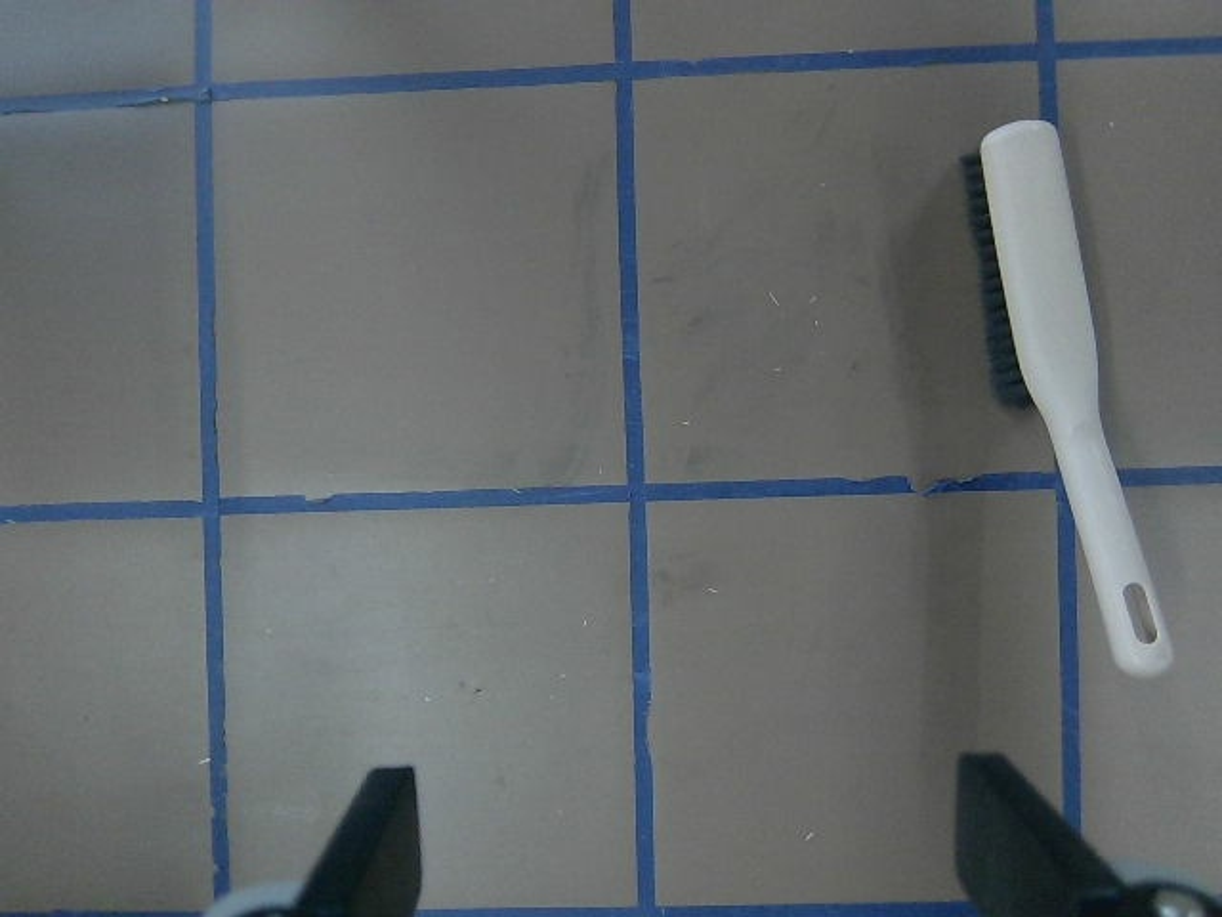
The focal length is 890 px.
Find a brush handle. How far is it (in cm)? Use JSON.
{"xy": [1135, 625], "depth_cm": 40.3}
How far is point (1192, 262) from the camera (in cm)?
48.5
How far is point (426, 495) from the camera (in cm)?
50.2
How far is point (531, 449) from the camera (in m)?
0.500
